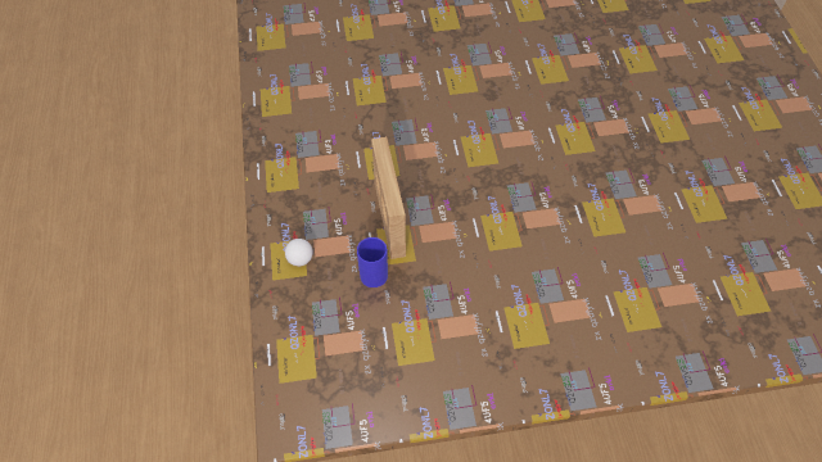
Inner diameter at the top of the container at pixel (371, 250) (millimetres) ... 41
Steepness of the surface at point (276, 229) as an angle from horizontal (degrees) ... 0
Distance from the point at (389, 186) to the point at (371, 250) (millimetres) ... 104
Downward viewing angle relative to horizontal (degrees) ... 56
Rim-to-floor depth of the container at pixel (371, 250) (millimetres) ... 70
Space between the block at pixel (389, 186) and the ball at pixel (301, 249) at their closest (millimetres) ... 119
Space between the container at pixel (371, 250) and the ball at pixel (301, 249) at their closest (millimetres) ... 77
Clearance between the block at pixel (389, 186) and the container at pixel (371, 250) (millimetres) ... 18
